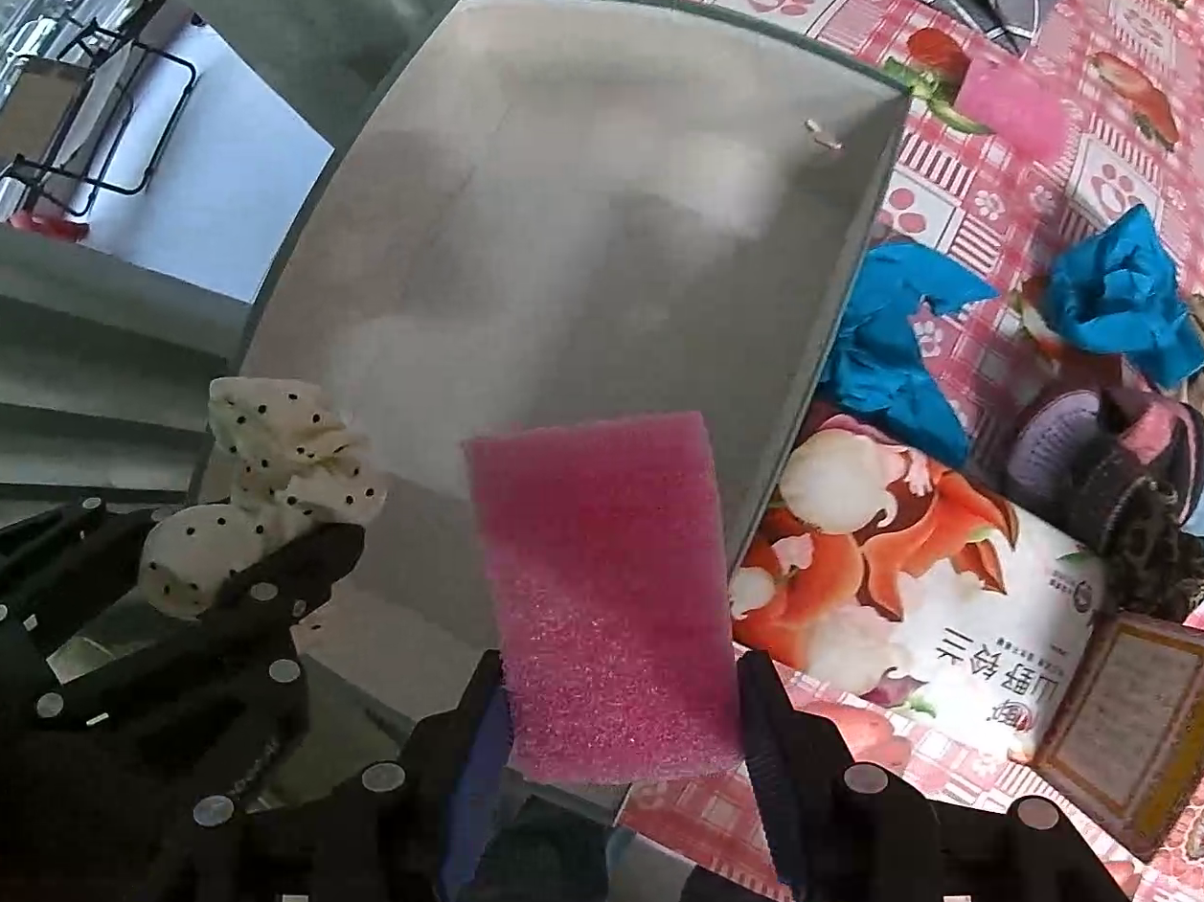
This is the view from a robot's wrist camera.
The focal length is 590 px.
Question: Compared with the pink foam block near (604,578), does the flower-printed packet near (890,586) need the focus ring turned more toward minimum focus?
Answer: No.

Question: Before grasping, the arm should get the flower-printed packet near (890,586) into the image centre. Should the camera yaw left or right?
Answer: Right.

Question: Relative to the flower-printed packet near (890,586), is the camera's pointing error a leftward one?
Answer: Yes.

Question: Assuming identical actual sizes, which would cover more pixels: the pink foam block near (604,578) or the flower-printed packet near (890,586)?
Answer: The pink foam block.

